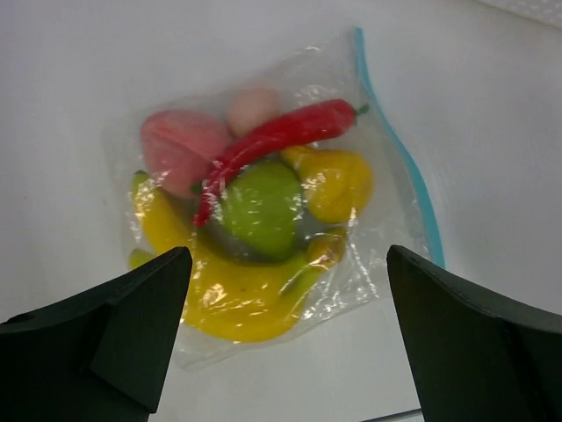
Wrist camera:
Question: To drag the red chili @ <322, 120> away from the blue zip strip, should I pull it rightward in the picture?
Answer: no

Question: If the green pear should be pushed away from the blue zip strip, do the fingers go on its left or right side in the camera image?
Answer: right

